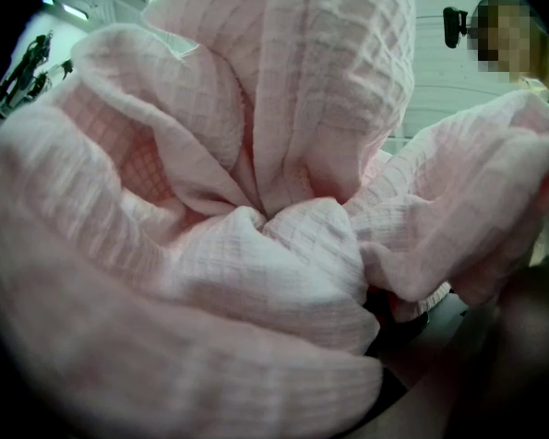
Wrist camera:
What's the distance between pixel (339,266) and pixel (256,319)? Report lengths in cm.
approx 5.1 centimetres
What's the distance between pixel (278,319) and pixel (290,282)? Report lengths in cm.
approx 2.1 centimetres
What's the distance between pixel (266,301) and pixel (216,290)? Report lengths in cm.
approx 2.7 centimetres
